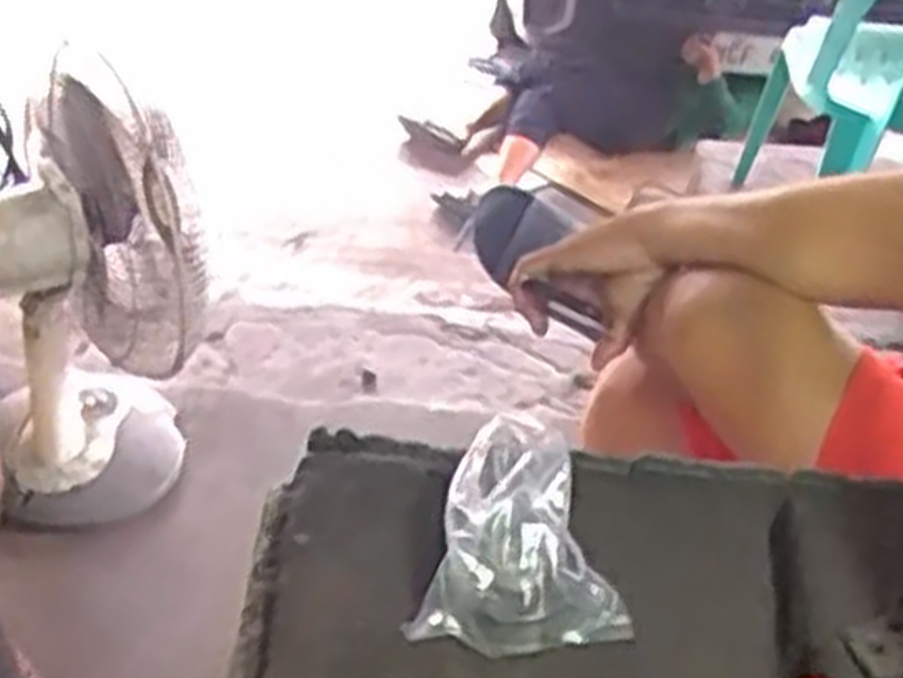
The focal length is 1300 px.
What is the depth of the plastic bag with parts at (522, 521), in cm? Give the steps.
Edges: (514, 413), (514, 657)
Physical span ~ 12.7 cm
Span in the image = 657 - 413 = 244 px
Depth = focal length * physical span / span in the image = 1300 * 12.7 / 244 = 67.7 cm
